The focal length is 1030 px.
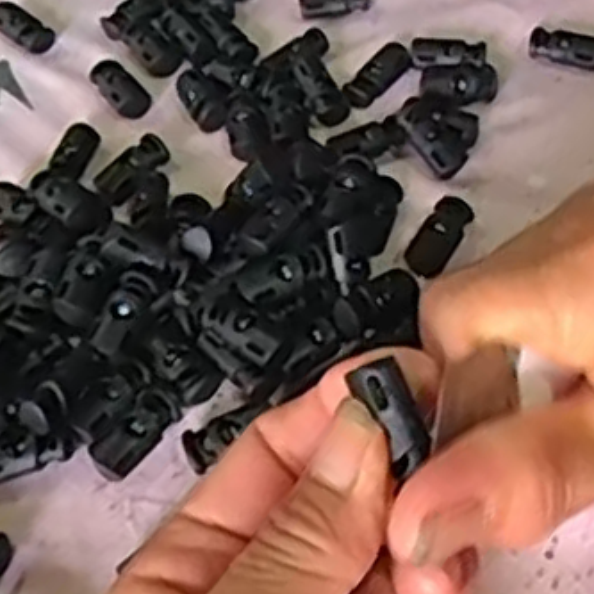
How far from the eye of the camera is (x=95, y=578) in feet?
0.92

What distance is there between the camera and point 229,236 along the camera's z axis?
1.091 feet

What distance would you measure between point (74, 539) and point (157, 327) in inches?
2.60

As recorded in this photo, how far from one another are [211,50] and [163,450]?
0.16 m

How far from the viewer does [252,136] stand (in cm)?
35.6

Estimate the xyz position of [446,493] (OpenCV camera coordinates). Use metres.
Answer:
(0.027, 0.035, 0.188)

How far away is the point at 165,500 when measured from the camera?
11.58 inches

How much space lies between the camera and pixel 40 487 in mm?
301

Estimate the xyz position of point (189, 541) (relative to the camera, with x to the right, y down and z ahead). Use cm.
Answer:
(-2.2, 5.0, 22.0)

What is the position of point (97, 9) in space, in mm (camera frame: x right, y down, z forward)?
(-81, -117, 416)

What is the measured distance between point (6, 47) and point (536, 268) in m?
0.27

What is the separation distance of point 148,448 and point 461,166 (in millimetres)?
138

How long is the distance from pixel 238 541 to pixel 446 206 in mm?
148

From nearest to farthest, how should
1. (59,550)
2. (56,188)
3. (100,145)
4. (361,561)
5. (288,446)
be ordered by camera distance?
(361,561) → (288,446) → (59,550) → (56,188) → (100,145)

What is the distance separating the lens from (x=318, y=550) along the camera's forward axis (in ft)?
0.63

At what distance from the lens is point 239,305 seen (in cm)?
30.5

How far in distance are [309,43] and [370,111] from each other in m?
0.04

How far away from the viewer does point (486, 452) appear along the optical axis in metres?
0.19

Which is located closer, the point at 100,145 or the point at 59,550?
the point at 59,550

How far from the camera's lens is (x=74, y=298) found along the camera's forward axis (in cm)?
31.2

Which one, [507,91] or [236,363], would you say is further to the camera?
[507,91]

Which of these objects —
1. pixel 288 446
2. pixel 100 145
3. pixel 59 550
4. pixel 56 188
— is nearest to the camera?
pixel 288 446

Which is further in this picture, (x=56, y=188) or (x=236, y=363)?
(x=56, y=188)
